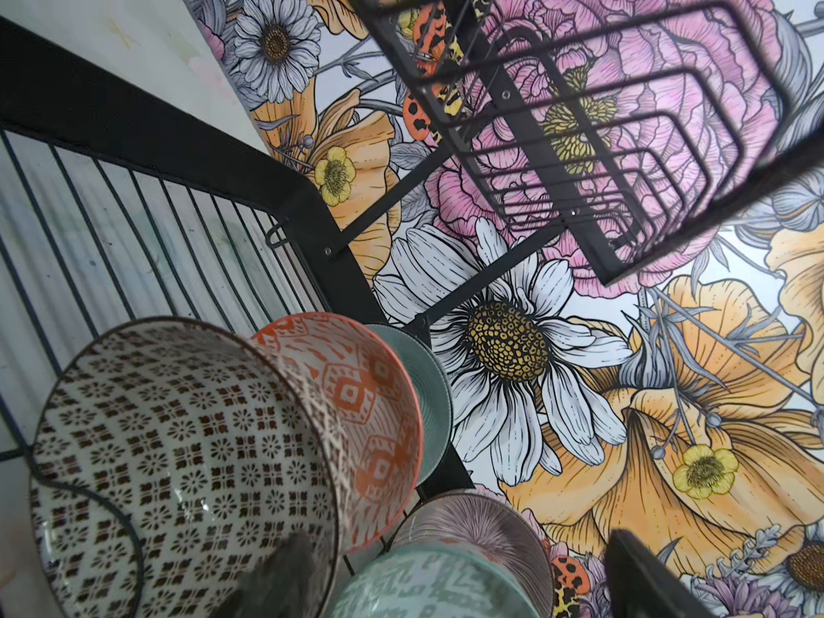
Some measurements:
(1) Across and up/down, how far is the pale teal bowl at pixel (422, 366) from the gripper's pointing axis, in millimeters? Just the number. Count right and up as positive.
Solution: -23, -33
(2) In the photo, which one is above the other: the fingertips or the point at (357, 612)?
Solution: the fingertips
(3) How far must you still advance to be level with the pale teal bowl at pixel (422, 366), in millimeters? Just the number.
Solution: 147
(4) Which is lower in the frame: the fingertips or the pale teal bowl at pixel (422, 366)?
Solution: the fingertips
